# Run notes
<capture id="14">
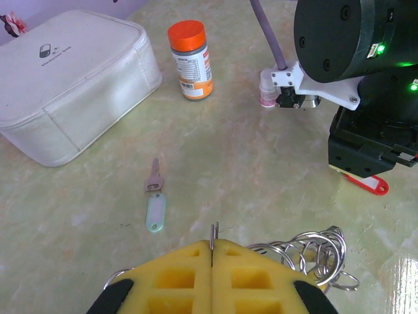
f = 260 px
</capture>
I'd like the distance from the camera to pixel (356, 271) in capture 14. 242 millimeters
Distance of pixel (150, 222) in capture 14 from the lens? 301 millimeters
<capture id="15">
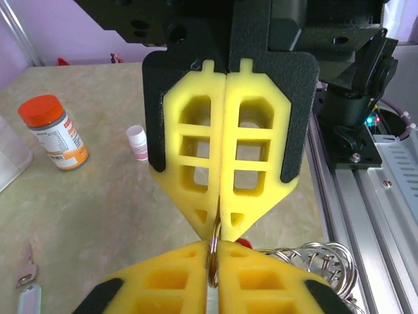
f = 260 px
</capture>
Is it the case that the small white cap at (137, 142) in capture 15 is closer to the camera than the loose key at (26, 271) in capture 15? no
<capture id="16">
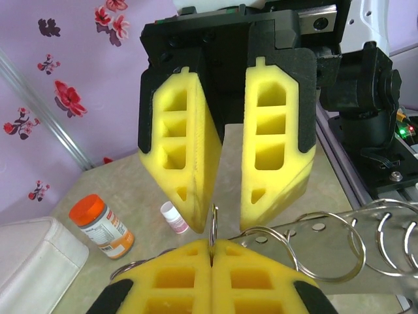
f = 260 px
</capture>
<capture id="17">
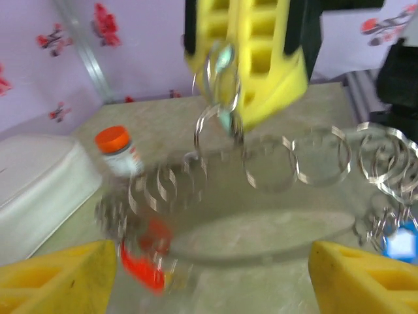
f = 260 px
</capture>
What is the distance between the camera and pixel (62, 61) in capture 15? 760 millimeters
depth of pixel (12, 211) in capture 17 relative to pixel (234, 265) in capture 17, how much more 52 millimeters
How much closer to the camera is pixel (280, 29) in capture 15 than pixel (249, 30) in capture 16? 37 millimeters
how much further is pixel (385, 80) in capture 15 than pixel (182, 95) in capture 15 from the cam 226 millimeters
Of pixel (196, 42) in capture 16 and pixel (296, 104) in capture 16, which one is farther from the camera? pixel (196, 42) in capture 16
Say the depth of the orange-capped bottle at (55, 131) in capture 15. 355 millimeters
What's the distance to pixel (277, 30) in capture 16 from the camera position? 102 millimeters
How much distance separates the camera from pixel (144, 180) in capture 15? 377 millimeters
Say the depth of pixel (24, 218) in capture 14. 330 millimeters
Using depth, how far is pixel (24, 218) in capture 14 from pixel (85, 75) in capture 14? 205 millimeters
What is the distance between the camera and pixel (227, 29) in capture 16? 111 millimeters
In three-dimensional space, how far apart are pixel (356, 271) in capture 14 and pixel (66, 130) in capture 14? 383 millimeters
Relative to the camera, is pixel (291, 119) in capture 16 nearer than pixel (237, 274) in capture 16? no
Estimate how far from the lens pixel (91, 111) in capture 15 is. 529 millimeters
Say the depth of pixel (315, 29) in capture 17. 108 millimeters
